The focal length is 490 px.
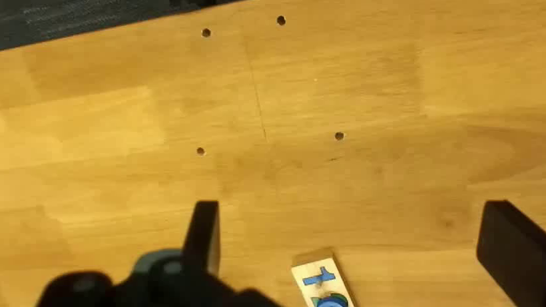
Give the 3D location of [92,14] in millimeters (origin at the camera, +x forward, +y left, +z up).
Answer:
(1385, 509, 391)

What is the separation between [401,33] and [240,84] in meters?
0.169

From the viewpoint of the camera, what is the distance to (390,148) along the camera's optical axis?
19.87 inches

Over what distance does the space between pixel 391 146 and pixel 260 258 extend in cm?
21.3

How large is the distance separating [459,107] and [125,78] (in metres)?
0.354

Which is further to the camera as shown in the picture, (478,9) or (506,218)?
(478,9)

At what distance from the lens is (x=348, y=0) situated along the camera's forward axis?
463 millimetres

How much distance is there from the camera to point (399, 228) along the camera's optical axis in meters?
0.534

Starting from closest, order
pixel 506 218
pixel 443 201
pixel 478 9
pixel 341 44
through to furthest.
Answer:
pixel 506 218 < pixel 478 9 < pixel 341 44 < pixel 443 201

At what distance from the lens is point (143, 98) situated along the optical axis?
0.551m

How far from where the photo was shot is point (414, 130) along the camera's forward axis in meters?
0.492

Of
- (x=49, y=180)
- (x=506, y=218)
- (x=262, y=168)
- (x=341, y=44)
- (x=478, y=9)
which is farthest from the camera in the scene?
(x=49, y=180)

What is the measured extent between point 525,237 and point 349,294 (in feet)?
1.518

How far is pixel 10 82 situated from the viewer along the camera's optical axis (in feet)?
1.912

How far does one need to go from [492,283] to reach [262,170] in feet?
0.917

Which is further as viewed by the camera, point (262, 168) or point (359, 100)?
point (262, 168)

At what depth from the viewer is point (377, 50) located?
473 millimetres

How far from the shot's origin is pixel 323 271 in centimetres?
56.8

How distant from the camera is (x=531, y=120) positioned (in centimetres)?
46.3

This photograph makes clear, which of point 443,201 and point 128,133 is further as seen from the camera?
point 128,133

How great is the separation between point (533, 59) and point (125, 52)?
1.331 ft

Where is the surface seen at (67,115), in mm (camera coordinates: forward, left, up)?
(582, 245, 45)

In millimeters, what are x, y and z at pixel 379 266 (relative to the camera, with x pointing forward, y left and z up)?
(557, -121, -129)
